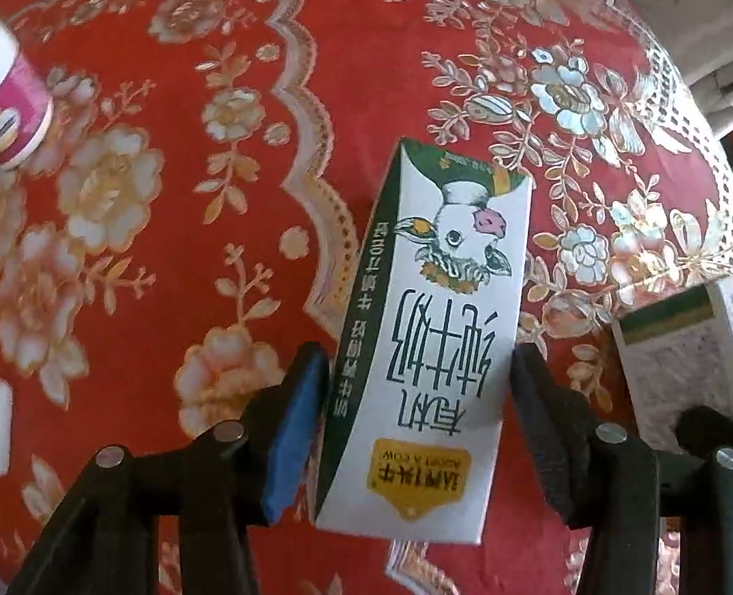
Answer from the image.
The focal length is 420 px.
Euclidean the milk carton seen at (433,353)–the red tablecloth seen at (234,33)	18.5 centimetres.
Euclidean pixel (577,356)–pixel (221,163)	16.6 centimetres.
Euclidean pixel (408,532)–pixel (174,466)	6.3 centimetres.
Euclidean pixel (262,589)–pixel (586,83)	29.1 centimetres.
